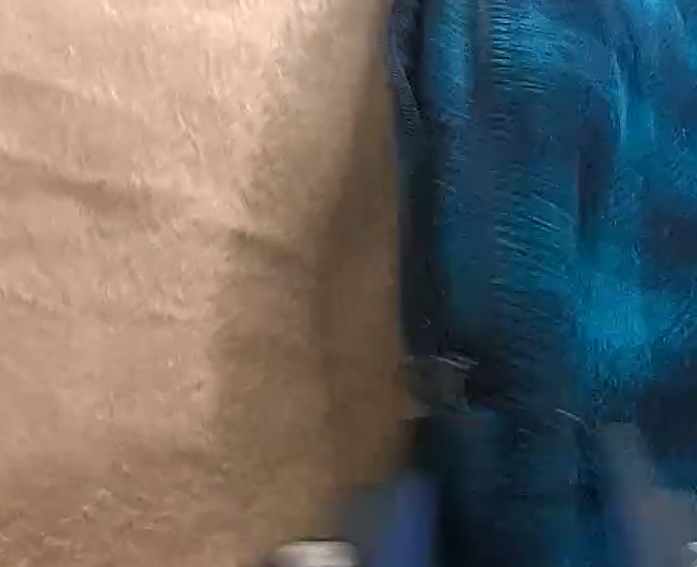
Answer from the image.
How far apart, point to point, are the blue fleece near (643, 210) and pixel (389, 386)? Reply in plain English. 7.6 centimetres
I want to know how far the blue fleece near (643, 210) is from the camera. Reply in plain English. The blue fleece near (643, 210) sits about 14.2 centimetres away.
Distance of pixel (325, 115) from the lens? Reply in plain English. Looks like 15.1 centimetres.
